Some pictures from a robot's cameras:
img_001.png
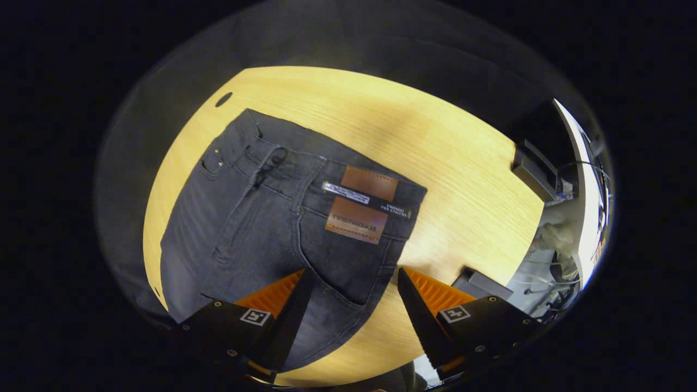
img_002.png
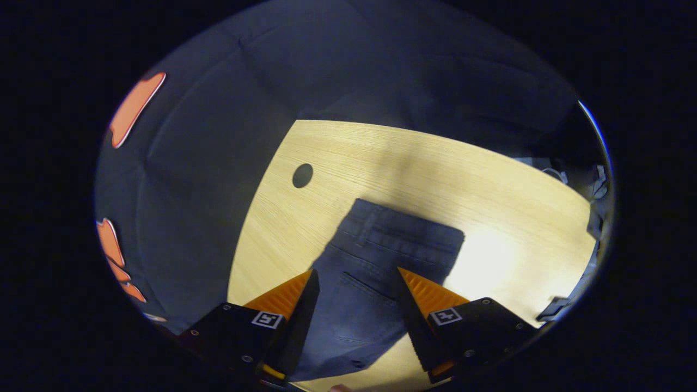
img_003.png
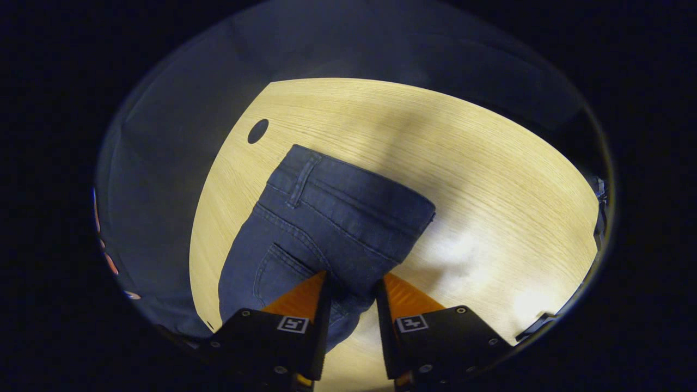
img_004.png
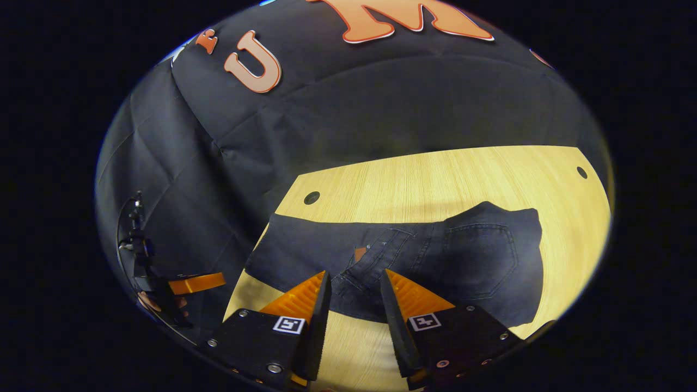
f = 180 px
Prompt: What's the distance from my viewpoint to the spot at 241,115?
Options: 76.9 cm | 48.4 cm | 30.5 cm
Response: 48.4 cm

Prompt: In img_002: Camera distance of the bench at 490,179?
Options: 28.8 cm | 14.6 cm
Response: 14.6 cm

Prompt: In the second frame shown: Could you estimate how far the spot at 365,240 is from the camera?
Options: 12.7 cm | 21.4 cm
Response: 21.4 cm

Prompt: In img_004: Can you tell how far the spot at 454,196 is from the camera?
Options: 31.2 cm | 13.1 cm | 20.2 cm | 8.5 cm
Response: 31.2 cm

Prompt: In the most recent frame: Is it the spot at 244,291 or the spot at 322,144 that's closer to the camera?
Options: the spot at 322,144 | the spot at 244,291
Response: the spot at 244,291

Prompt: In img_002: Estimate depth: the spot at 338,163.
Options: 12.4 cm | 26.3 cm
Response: 26.3 cm

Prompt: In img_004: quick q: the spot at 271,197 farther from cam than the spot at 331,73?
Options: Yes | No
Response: Yes

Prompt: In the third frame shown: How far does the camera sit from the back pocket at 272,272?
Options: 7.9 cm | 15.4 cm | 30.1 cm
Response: 15.4 cm

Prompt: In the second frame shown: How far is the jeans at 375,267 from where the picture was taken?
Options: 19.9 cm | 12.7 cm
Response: 19.9 cm

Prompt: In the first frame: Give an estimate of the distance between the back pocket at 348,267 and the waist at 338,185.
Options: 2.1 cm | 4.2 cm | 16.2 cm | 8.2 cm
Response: 8.2 cm

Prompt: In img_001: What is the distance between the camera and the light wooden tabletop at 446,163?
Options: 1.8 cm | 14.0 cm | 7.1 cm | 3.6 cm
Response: 14.0 cm

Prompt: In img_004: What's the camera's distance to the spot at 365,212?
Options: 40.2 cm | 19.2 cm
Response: 40.2 cm

